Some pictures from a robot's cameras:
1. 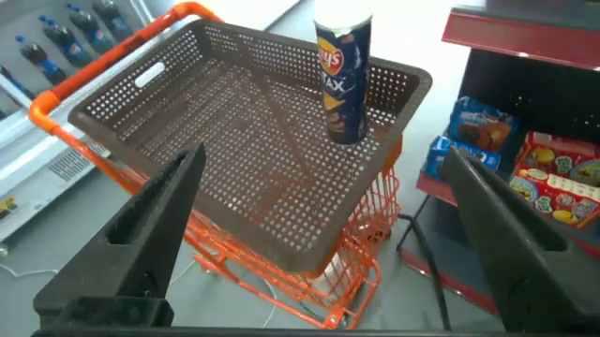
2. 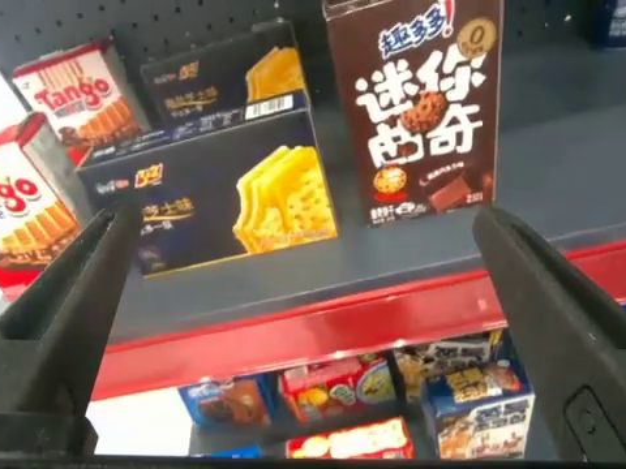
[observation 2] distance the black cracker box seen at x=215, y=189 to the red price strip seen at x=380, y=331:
144mm
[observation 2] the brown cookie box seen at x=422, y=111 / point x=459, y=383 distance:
328mm
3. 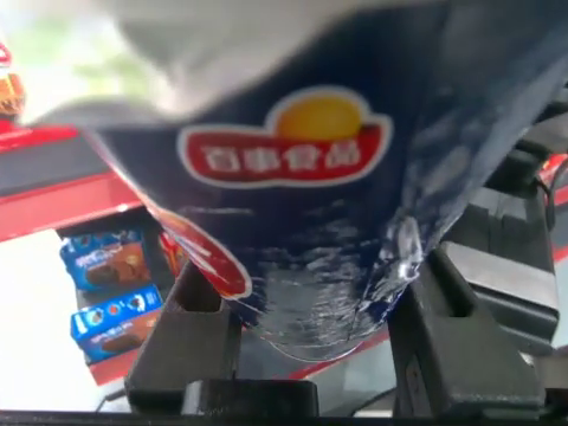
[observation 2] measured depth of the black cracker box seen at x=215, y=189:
285mm
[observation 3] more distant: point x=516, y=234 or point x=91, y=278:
point x=91, y=278
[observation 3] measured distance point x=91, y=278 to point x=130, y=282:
66mm
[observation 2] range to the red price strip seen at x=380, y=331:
286mm
